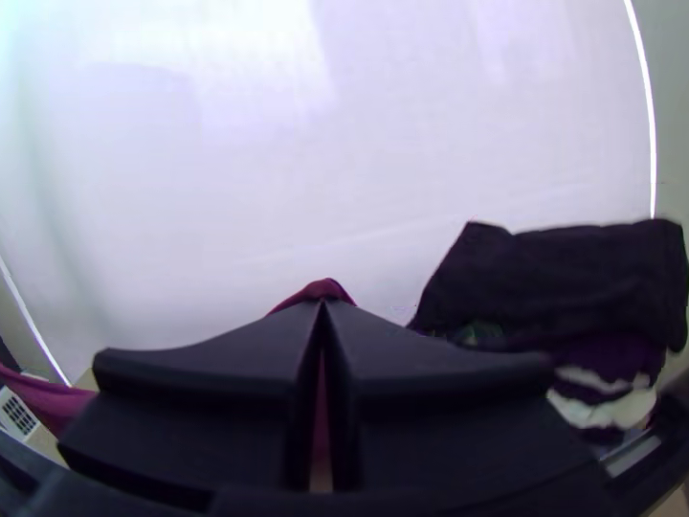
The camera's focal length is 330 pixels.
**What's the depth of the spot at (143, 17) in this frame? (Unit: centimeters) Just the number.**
39.5

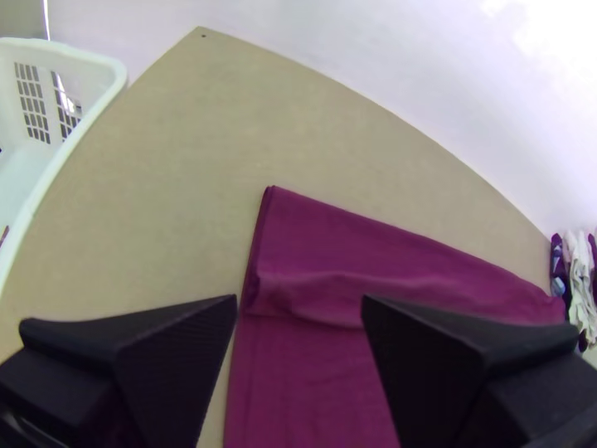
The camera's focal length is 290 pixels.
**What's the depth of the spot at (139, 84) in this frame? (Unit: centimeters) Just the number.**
27.3

